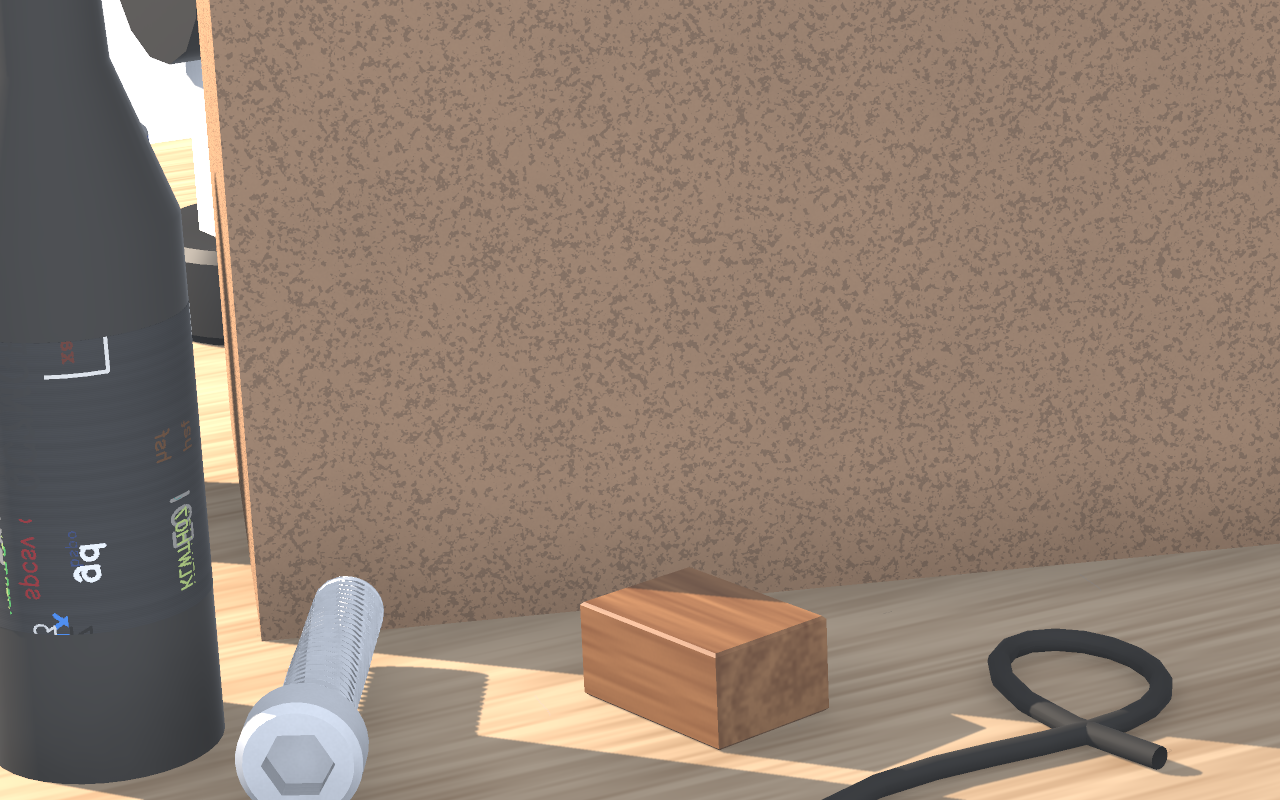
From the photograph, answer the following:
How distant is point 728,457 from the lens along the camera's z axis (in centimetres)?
94.8

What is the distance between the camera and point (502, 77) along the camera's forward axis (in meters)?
0.91

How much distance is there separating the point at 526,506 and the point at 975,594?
0.13 m

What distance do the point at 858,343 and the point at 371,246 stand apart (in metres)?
0.14

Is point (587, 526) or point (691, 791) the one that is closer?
point (691, 791)

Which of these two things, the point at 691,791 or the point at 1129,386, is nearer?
the point at 691,791

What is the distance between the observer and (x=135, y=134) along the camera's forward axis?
32.65 inches

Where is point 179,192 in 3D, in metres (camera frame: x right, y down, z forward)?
(-0.195, -0.088, 1.450)

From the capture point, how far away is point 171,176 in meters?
1.48

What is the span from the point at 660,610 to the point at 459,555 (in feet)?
0.28

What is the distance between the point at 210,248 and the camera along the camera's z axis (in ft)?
4.00

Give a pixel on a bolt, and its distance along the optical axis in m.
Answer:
(316,704), 0.818 m

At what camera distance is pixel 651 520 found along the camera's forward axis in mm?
950

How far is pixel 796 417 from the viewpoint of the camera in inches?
37.33

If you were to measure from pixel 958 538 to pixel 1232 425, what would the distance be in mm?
84

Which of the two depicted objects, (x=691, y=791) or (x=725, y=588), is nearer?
(x=691, y=791)

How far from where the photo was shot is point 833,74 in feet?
3.02

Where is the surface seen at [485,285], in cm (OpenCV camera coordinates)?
(-4.2, -3.1, 92.3)
